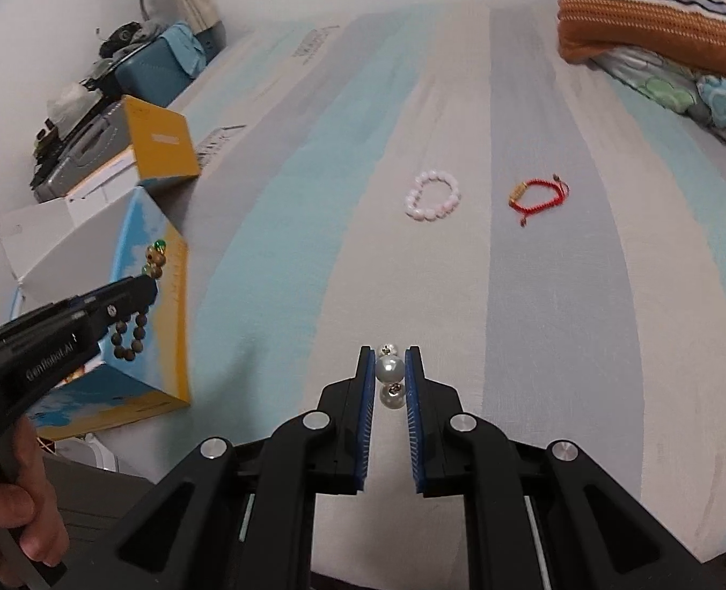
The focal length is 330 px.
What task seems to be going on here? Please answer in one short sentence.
Hand-held grippers are being used to pick up small pieces of jewellery, perhaps to put them in a box.

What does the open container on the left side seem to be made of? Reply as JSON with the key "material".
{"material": "cardboard"}

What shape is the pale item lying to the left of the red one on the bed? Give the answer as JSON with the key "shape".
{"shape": "ring"}

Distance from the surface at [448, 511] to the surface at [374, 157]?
roughly 418mm

